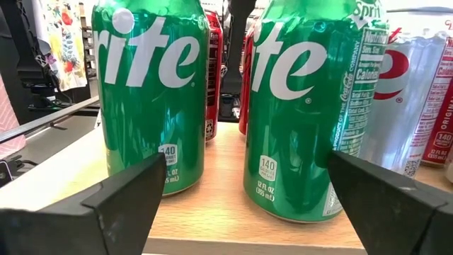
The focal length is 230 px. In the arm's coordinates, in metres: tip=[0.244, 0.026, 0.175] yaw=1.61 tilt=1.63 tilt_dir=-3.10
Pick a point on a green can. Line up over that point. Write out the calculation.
Green can: pixel (320, 38)
Going straight down, the gripper lands at: (237, 247)
Error right in the image ~ 0.027 m
Error up in the image ~ 0.008 m
Image right, in the arm's axes = (cos(yaw), sin(yaw)) = (cos(1.61), sin(1.61)) = (-0.039, 0.999)
Image up, in the arm's axes = (-sin(yaw), cos(yaw)) = (-0.999, -0.039)
Move = error right * image right + error up * image up = 0.027 * (-0.039, 0.999) + 0.008 * (-0.999, -0.039) = (-0.009, 0.027) m
New position = tip + move = (0.244, 0.026) + (-0.009, 0.027) = (0.235, 0.053) m
Length of the move = sqrt((-0.009)**2 + 0.027**2) = 0.028 m
Lined up already (within 0.02 m)? 0.028 >= 0.02, so no
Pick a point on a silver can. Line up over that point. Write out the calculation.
Silver can: pixel (415, 76)
Going straight down, the gripper lands at: (237, 247)
Error right in the image ~ 0.103 m
Error up in the image ~ 0.041 m
Image right, in the arm's axes = (cos(yaw), sin(yaw)) = (cos(1.61), sin(1.61)) = (-0.039, 0.999)
Image up, in the arm's axes = (-sin(yaw), cos(yaw)) = (-0.999, -0.039)
Move = error right * image right + error up * image up = 0.103 * (-0.039, 0.999) + 0.041 * (-0.999, -0.039) = (-0.045, 0.101) m
New position = tip + move = (0.244, 0.026) + (-0.045, 0.101) = (0.199, 0.127) m
Length of the move = sqrt((-0.045)**2 + 0.101**2) = 0.111 m
Lined up already (within 0.02 m)? 0.111 >= 0.02, so no
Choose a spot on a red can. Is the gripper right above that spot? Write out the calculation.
Red can: pixel (214, 86)
Going straight down, the gripper lands at: (237, 247)
Error right in the image ~ -0.021 m
Error up in the image ~ 0.098 m
Image right, in the arm's axes = (cos(yaw), sin(yaw)) = (cos(1.61), sin(1.61)) = (-0.039, 0.999)
Image up, in the arm's axes = (-sin(yaw), cos(yaw)) = (-0.999, -0.039)
Move = error right * image right + error up * image up = -0.021 * (-0.039, 0.999) + 0.098 * (-0.999, -0.039) = (-0.097, -0.025) m
New position = tip + move = (0.244, 0.026) + (-0.097, -0.025) = (0.147, 0.001) m
Length of the move = sqrt((-0.097)**2 + (-0.025)**2) = 0.100 m
Lined up (within 0.02 m)? 0.100 >= 0.02, so no
